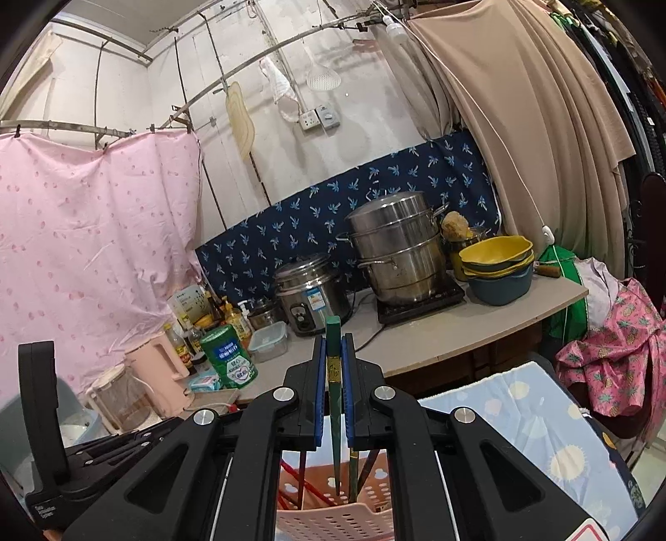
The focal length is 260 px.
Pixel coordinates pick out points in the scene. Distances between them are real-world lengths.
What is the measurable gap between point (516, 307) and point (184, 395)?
3.283 ft

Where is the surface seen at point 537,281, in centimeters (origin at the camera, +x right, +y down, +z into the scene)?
(63.4, 0.6, 62.6)

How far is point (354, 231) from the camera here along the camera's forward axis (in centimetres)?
78.8

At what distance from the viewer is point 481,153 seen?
0.819 metres

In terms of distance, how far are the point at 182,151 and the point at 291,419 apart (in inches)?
56.40

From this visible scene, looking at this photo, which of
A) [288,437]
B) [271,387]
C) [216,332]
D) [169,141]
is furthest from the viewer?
[169,141]

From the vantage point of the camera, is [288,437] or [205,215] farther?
[205,215]

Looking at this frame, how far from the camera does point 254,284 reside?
1.249 metres

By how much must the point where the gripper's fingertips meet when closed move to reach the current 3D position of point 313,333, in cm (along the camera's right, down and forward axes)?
(-7.8, 15.8, 79.6)

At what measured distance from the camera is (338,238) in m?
1.092

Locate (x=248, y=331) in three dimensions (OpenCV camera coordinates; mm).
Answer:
(-383, 228, 1086)

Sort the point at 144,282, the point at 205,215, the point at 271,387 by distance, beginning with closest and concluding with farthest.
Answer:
the point at 271,387, the point at 144,282, the point at 205,215

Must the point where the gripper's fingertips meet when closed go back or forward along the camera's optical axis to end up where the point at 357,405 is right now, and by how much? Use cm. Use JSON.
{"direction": "back", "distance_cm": 5.6}

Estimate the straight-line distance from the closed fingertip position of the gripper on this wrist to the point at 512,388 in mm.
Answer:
451

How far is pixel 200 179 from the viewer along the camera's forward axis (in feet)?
3.944

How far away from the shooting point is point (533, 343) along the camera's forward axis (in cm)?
62.6

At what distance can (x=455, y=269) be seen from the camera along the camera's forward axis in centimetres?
85.8

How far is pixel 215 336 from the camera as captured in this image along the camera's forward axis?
0.698m

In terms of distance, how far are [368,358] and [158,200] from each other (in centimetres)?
109.8

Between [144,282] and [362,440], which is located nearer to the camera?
[362,440]

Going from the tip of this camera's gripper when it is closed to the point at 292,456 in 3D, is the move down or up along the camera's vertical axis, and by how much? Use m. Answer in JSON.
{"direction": "down", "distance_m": 0.311}

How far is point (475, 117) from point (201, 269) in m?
1.467

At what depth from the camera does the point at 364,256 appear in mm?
784

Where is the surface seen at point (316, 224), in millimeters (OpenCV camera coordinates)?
(-76, -235, 1091)

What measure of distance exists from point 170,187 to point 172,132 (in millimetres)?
316

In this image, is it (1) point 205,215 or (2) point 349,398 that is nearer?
(2) point 349,398

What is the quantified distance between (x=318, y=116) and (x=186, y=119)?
0.776 metres
